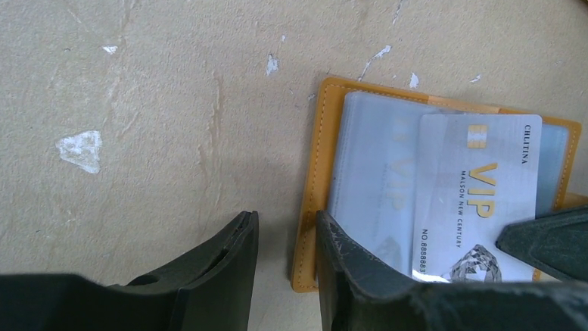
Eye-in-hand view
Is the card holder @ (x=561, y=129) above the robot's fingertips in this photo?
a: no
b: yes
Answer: b: yes
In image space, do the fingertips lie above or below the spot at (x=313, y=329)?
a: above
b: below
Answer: a: above
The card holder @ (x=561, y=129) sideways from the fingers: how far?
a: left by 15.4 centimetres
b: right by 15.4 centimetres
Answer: b: right by 15.4 centimetres
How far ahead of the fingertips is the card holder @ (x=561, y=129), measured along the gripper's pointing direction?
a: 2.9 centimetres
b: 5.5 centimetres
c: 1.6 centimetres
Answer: b: 5.5 centimetres
